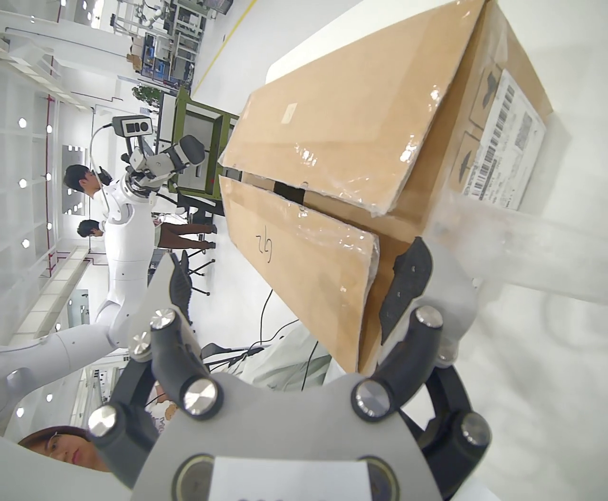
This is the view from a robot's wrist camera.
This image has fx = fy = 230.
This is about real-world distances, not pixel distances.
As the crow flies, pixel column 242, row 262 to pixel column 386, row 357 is 2.455m.
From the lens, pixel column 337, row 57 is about 0.177m away.
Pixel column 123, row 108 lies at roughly 5.172m from the camera.
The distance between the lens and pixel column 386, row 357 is 0.068m.
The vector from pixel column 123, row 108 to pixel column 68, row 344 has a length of 6.930m.
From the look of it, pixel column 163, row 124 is 1.635m from the camera.
